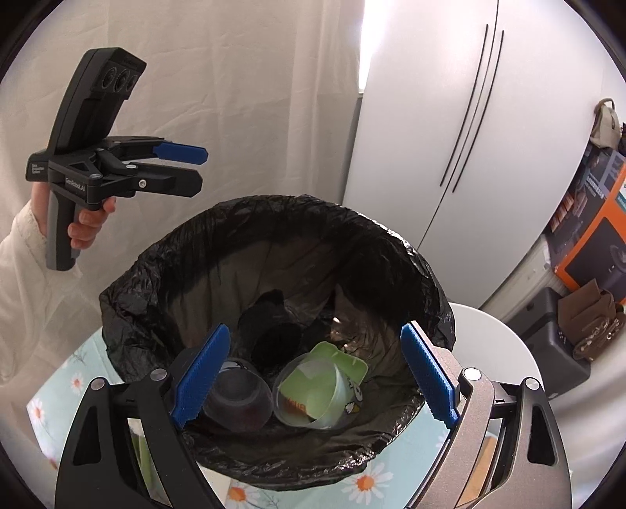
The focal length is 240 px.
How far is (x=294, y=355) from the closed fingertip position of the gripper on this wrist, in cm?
17.1

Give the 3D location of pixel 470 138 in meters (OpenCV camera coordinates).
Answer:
(0.626, -0.485, 0.713)

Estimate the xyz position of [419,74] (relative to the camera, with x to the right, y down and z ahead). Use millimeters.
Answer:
(429, -743, 678)

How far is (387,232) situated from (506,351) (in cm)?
29.9

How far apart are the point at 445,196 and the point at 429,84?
1.643 ft

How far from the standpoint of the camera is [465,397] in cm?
6.1

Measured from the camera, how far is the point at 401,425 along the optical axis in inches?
4.47

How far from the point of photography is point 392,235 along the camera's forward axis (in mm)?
216

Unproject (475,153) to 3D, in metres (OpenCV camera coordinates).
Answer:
(0.655, -0.429, 0.736)

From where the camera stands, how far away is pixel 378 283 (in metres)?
0.243

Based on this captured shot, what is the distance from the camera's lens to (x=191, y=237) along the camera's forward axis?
20.4 cm

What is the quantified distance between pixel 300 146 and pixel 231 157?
11.67 inches

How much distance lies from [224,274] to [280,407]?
0.533 ft

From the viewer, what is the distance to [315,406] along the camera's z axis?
22.9 cm

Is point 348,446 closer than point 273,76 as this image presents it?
Yes

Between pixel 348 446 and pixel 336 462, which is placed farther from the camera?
pixel 348 446

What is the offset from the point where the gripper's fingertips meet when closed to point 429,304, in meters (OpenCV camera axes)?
(0.089, -0.002, 0.040)

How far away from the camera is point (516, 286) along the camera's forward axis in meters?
0.811

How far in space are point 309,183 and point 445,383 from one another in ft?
3.182

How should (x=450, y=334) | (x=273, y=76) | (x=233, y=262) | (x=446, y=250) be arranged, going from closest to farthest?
(x=450, y=334), (x=233, y=262), (x=273, y=76), (x=446, y=250)

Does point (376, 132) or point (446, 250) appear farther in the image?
point (446, 250)

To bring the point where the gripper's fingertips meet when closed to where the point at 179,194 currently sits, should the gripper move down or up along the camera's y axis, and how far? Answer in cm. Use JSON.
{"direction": "up", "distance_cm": 7.9}

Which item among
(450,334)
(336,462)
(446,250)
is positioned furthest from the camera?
(446,250)

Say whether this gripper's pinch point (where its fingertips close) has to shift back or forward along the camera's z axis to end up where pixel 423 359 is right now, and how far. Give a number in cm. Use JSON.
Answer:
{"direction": "back", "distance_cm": 4.6}

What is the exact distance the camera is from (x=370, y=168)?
1111 millimetres

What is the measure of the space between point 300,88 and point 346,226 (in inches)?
25.65

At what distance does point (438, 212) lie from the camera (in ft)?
3.316
